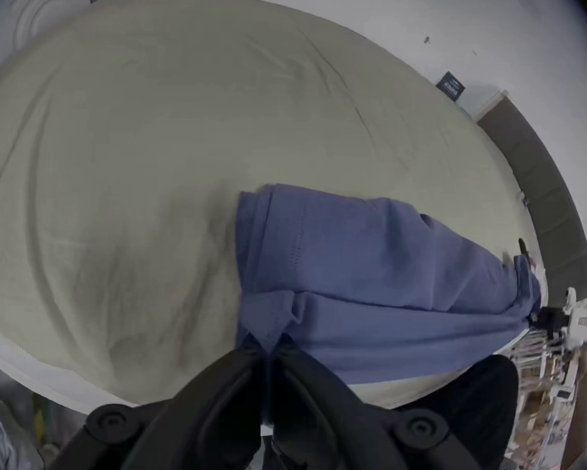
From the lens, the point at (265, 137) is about 17.4cm away.
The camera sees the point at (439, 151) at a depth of 32.3cm.
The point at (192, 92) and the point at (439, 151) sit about 39.1cm from each other.
